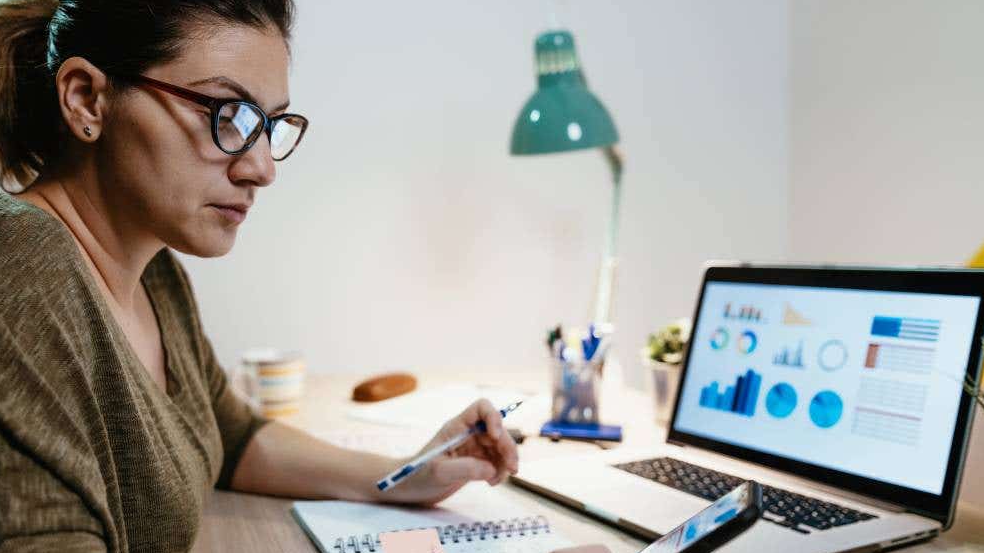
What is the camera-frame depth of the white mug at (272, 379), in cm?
142.9
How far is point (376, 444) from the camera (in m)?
1.220
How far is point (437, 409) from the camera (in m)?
1.449
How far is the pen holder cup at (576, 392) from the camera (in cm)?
122.6
